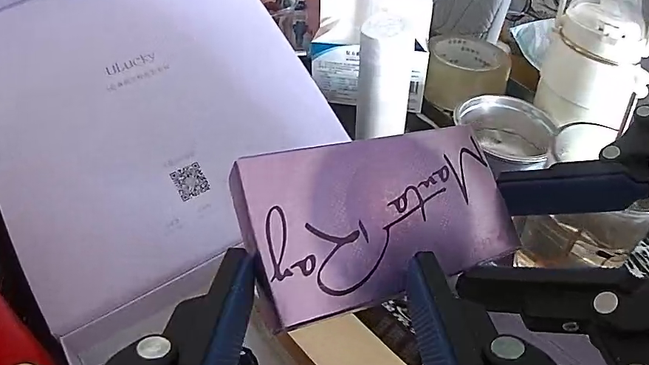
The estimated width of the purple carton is 0.048 m.
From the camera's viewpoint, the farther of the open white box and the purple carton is the open white box.
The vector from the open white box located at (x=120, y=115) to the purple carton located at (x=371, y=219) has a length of 0.190 m.
